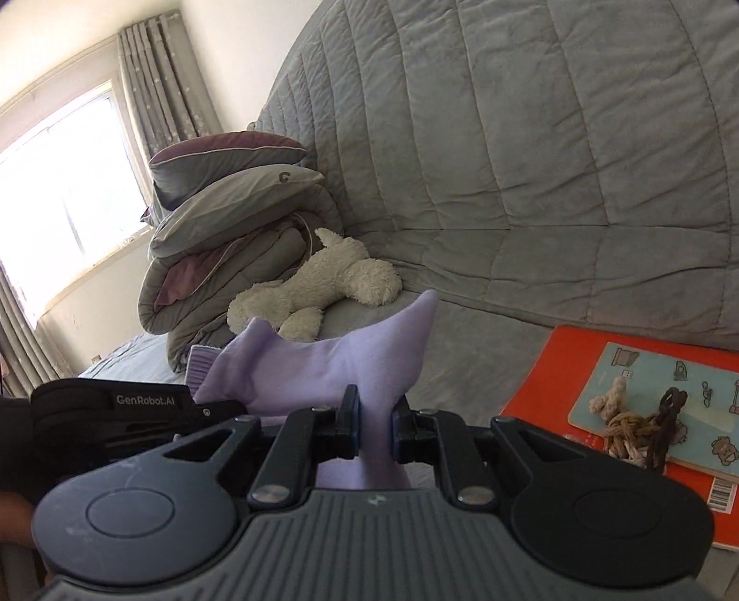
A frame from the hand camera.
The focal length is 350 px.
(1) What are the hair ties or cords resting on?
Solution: The light blue booklet
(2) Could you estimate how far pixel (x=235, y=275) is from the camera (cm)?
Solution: 74.4 cm
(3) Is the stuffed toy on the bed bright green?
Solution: No, it's cream or off-white
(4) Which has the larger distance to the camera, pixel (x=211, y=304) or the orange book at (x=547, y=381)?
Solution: pixel (x=211, y=304)
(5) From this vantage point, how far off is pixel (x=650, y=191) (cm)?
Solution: 23.0 cm
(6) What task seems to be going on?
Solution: Handling a purple cloth with grippers
